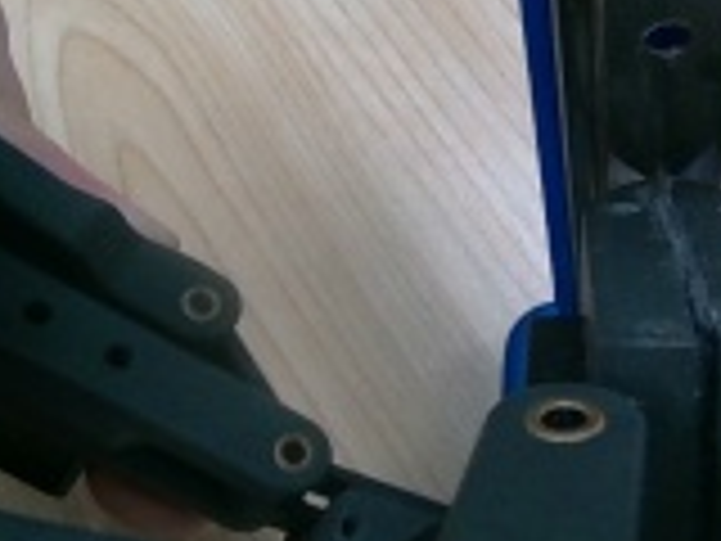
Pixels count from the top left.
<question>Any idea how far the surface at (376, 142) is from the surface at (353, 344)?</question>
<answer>approx. 4.7 centimetres</answer>
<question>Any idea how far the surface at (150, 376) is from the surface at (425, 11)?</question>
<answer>approx. 13.2 centimetres</answer>
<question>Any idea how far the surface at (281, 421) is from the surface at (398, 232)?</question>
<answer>approx. 8.0 centimetres</answer>
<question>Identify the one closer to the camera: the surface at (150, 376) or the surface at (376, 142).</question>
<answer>the surface at (150, 376)</answer>
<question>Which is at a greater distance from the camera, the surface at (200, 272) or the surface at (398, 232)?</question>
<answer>the surface at (398, 232)</answer>
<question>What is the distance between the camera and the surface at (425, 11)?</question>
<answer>approx. 22.8 centimetres</answer>
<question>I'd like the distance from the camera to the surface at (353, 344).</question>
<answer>approx. 19.1 centimetres</answer>
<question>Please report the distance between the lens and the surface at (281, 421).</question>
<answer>approx. 12.7 centimetres</answer>
